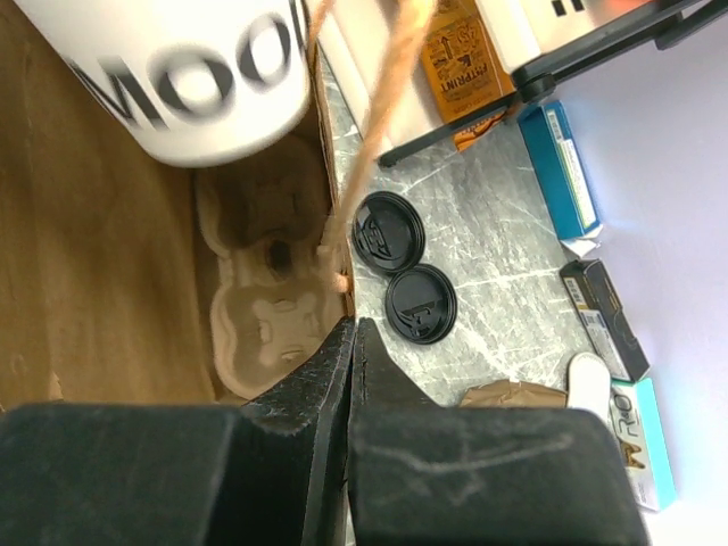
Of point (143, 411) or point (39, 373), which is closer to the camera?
point (143, 411)

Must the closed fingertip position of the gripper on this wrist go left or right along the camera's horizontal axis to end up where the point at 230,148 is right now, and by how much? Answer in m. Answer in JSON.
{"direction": "left", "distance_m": 0.037}

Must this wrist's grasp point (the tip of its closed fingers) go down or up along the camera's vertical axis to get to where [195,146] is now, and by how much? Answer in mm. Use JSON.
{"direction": "up", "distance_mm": 55}

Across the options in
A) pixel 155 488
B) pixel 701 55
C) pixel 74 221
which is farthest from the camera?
pixel 701 55

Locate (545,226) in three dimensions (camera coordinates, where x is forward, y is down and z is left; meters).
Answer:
(0.633, -0.062, -0.245)

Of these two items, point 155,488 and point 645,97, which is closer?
point 155,488

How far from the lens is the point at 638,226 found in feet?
1.94

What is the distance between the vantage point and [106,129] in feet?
0.72

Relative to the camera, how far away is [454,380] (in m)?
0.53

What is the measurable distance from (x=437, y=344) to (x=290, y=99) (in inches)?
16.92

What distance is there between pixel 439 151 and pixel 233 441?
1.815 feet

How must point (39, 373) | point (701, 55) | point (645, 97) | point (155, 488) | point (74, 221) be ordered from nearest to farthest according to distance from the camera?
point (155, 488), point (39, 373), point (74, 221), point (701, 55), point (645, 97)

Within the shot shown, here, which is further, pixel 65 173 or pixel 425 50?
pixel 425 50

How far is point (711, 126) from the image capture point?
0.49m

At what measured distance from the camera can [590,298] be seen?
0.61m

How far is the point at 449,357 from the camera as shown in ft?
1.75

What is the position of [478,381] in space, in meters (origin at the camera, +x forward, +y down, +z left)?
(0.552, 0.137, -0.131)

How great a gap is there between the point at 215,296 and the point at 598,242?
0.55 meters

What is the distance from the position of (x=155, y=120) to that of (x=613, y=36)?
323 millimetres

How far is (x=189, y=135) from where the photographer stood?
12.6 centimetres

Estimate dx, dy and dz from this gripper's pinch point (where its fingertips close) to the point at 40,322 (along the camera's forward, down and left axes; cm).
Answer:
(2.7, 0.2, 12.7)

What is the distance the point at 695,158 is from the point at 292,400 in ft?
1.97

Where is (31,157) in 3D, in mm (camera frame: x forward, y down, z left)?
(171, -44, 132)

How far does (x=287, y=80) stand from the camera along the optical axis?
0.13m

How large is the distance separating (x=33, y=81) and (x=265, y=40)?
0.12m

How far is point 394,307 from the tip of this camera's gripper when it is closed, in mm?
351

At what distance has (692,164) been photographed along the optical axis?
0.52m
